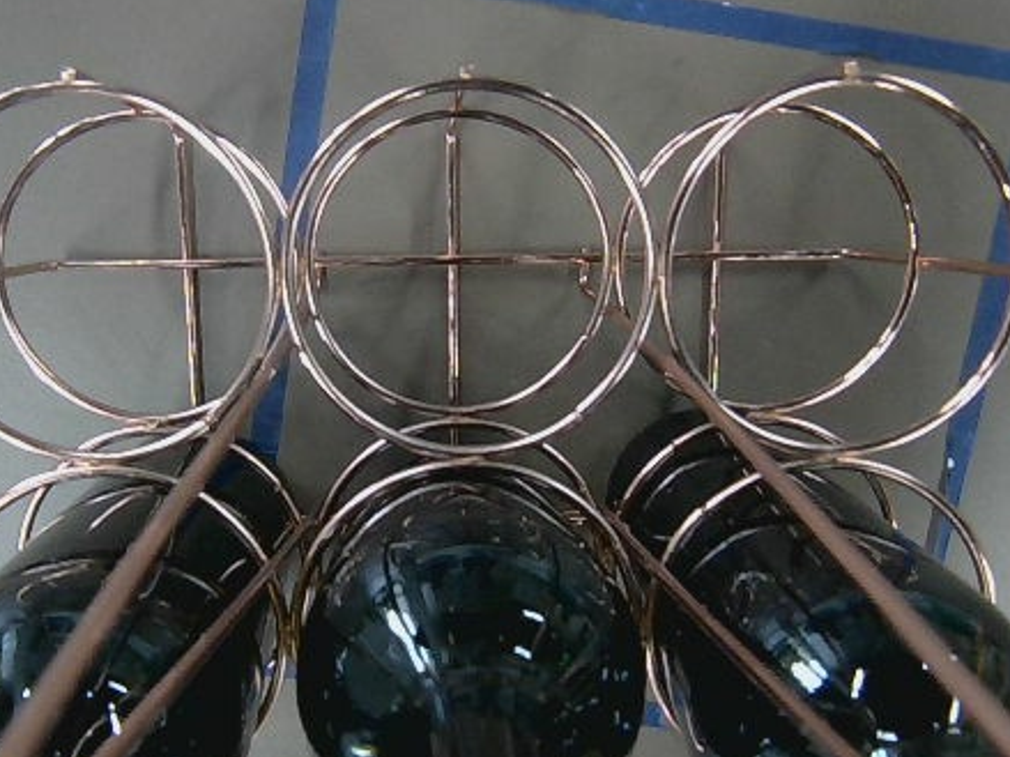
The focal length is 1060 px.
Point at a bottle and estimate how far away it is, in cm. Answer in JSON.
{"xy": [468, 661], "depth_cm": 18.3}
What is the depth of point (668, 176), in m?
0.34
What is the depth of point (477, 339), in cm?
35.5
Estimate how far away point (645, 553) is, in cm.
26.7
